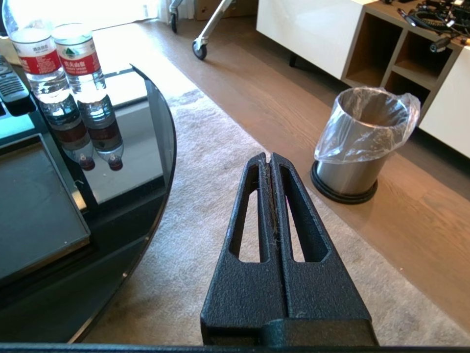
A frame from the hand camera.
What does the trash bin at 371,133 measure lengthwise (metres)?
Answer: 0.362m
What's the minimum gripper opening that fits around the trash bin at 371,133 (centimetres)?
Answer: 18.2cm
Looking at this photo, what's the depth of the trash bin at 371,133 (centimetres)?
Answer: 82.4cm
